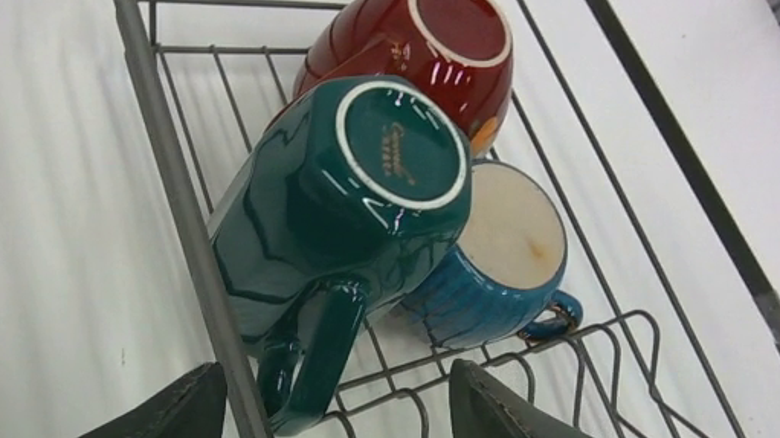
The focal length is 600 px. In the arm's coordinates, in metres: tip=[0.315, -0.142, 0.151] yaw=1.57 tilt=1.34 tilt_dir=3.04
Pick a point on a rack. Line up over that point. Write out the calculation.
Rack: pixel (603, 376)
Where the gripper would land: (278, 419)
Offset right in the picture ≈ 0.240 m
Offset up in the picture ≈ 0.073 m
Picture right, in the arm's axes = (cos(yaw), sin(yaw)) = (cos(1.57), sin(1.57)) = (0.001, 1.000)
Picture up, in the arm's axes = (-sin(yaw), cos(yaw)) = (-1.000, 0.001)
Move = offset right * picture right + offset up * picture up = 0.240 * (0.001, 1.000) + 0.073 * (-1.000, 0.001) = (-0.073, 0.240) m
Goal = tip + move = (0.315, -0.142) + (-0.073, 0.240) = (0.242, 0.098) m
Length of the move = sqrt((-0.073)^2 + 0.240^2) = 0.251 m
Lined up before the move (within 0.02 m)? 0.251 >= 0.02, so no
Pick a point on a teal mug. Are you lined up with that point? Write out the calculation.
Teal mug: pixel (345, 206)
Where the gripper would land: (278, 419)
Offset right in the picture ≈ 0.003 m
Offset up in the picture ≈ 0.052 m
Picture right, in the arm's axes = (cos(yaw), sin(yaw)) = (cos(1.57), sin(1.57)) = (0.001, 1.000)
Picture up, in the arm's axes = (-sin(yaw), cos(yaw)) = (-1.000, 0.001)
Move = offset right * picture right + offset up * picture up = 0.003 * (0.001, 1.000) + 0.052 * (-1.000, 0.001) = (-0.052, 0.003) m
Goal = tip + move = (0.315, -0.142) + (-0.052, 0.003) = (0.263, -0.139) m
Length of the move = sqrt((-0.052)^2 + 0.003^2) = 0.052 m
Lined up (within 0.02 m)? 0.052 >= 0.02, so no
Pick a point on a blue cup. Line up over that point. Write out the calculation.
Blue cup: pixel (498, 280)
Where the gripper would land: (278, 419)
Offset right in the picture ≈ 0.093 m
Offset up in the picture ≈ 0.069 m
Picture right, in the arm's axes = (cos(yaw), sin(yaw)) = (cos(1.57), sin(1.57)) = (0.001, 1.000)
Picture up, in the arm's axes = (-sin(yaw), cos(yaw)) = (-1.000, 0.001)
Move = offset right * picture right + offset up * picture up = 0.093 * (0.001, 1.000) + 0.069 * (-1.000, 0.001) = (-0.069, 0.093) m
Goal = tip + move = (0.315, -0.142) + (-0.069, 0.093) = (0.246, -0.049) m
Length of the move = sqrt((-0.069)^2 + 0.093^2) = 0.116 m
Lined up before the move (within 0.02 m)? 0.116 >= 0.02, so no
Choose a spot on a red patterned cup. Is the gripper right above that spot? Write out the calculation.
Red patterned cup: pixel (431, 28)
Where the gripper would land: (278, 419)
Offset right in the picture ≈ 0.055 m
Offset up in the picture ≈ 0.177 m
Picture right, in the arm's axes = (cos(yaw), sin(yaw)) = (cos(1.57), sin(1.57)) = (0.001, 1.000)
Picture up, in the arm's axes = (-sin(yaw), cos(yaw)) = (-1.000, 0.001)
Move = offset right * picture right + offset up * picture up = 0.055 * (0.001, 1.000) + 0.177 * (-1.000, 0.001) = (-0.177, 0.055) m
Goal = tip + move = (0.315, -0.142) + (-0.177, 0.055) = (0.138, -0.087) m
Length of the move = sqrt((-0.177)^2 + 0.055^2) = 0.185 m
Lined up (within 0.02 m)? 0.185 >= 0.02, so no
